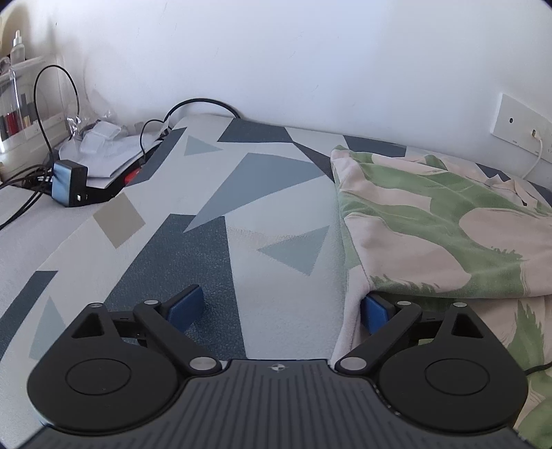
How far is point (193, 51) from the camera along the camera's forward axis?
0.350 m

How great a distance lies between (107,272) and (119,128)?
13.02 inches

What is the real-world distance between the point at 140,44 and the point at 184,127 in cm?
20.8

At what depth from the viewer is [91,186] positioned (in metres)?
0.292

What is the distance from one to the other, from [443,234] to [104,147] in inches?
19.42

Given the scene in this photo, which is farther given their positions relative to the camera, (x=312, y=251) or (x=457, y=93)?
(x=457, y=93)

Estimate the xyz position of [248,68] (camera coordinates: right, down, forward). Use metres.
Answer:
(-0.048, -0.264, 0.369)

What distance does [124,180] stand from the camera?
31.6 centimetres

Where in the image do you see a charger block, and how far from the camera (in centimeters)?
[69,183], 26.3 centimeters

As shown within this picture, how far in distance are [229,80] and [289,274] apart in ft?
1.184

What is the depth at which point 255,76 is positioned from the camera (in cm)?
37.7

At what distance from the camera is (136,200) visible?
0.839 ft

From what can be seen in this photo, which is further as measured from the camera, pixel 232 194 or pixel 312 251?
pixel 232 194

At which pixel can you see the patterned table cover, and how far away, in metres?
(262, 193), 0.261 metres

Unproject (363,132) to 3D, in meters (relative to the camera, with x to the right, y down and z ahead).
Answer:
(0.155, -0.169, 0.421)

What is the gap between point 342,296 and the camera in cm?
16.7

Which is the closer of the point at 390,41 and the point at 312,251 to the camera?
the point at 312,251

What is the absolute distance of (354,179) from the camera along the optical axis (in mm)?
251

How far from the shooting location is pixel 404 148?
383 millimetres
